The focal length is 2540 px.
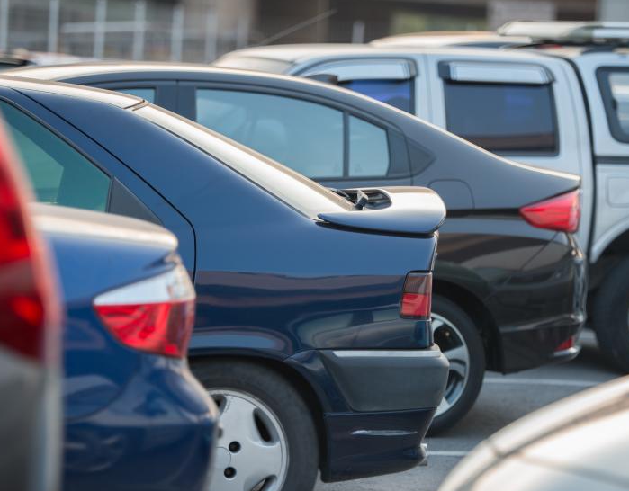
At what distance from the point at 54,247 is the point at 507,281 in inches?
263

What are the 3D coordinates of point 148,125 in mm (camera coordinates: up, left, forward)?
(399, 553, 8433)

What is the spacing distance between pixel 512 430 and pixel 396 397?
274cm

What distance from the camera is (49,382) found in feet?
13.3

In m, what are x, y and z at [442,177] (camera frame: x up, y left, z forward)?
(0.32, -0.60, 12.00)

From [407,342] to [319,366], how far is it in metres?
0.35

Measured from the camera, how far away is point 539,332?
1221 cm

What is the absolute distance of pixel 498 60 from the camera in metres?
15.6

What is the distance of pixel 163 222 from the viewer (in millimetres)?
8174

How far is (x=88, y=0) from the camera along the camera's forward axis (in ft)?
195

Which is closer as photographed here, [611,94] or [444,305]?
[444,305]

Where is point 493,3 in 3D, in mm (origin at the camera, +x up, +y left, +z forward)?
(4350, -3212, 45527)

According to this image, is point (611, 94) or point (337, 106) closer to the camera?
point (337, 106)

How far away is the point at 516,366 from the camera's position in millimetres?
12245

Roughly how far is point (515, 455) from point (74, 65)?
6.96m

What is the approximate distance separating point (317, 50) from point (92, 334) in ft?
31.0

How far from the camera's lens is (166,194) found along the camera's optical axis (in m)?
8.24

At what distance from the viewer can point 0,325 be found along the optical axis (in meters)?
3.88

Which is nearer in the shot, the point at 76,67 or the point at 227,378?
the point at 227,378

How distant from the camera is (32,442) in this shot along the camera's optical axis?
13.0 ft

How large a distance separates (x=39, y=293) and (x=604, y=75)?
40.7 feet

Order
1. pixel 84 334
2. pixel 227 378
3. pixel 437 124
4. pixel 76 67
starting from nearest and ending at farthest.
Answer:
1. pixel 84 334
2. pixel 227 378
3. pixel 76 67
4. pixel 437 124

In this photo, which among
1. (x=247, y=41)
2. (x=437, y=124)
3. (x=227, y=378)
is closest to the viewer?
(x=227, y=378)
